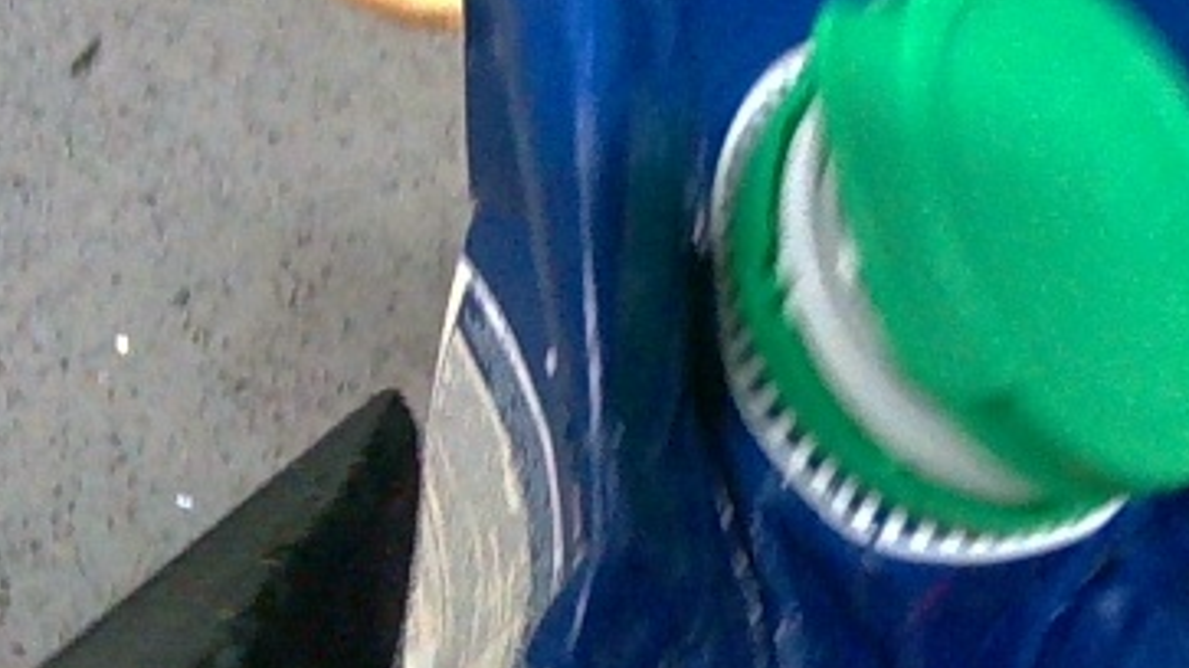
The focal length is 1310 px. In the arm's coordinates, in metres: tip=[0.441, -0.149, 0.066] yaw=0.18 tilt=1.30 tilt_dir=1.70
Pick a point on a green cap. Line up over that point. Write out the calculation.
Green cap: at (1030, 224)
Spot straight below the gripper: (897, 445)
Error right in the picture ≈ -0.007 m, after correcting for the viewing angle (in raw pixels, the point is right of the landing spot)
Error up in the picture ≈ -0.017 m, after correcting for the viewing angle (in raw pixels, the point is above the landing spot)
Picture right, in the arm's axes = (cos(yaw), sin(yaw)) = (cos(0.18), sin(0.18)) = (0.984, 0.179)
Picture up, in the arm's axes = (-sin(yaw), cos(yaw)) = (-0.179, 0.984)
Move = error right × picture right + error up × picture up = -0.007 × (0.984, 0.179) + (-0.017) × (-0.179, 0.984) = (-0.004, -0.018) m
Goal = tip + move = (0.441, -0.149) + (-0.004, -0.018) = (0.437, -0.167) m
Length of the move = √((-0.004)² + (-0.018)²) = 0.018 m
Lined up already (within 0.02 m)? 0.018 < 0.02, so yes
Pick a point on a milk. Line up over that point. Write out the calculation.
Milk: at (705, 57)
Spot straight below the gripper: (897, 445)
Error right in the picture ≈ -0.022 m
Error up in the picture ≈ -0.002 m
Picture right, in the arm's axes = (cos(yaw), sin(yaw)) = (cos(0.18), sin(0.18)) = (0.984, 0.179)
Picture up, in the arm's axes = (-sin(yaw), cos(yaw)) = (-0.179, 0.984)
Move = error right × picture right + error up × picture up = -0.022 × (0.984, 0.179) + (-0.002) × (-0.179, 0.984) = (-0.021, -0.006) m
Goal = tip + move = (0.441, -0.149) + (-0.021, -0.006) = (0.420, -0.155) m
Length of the move = √((-0.021)² + (-0.006)²) = 0.022 m
Lined up already (within 0.02 m)? 0.022 ≥ 0.02, so no
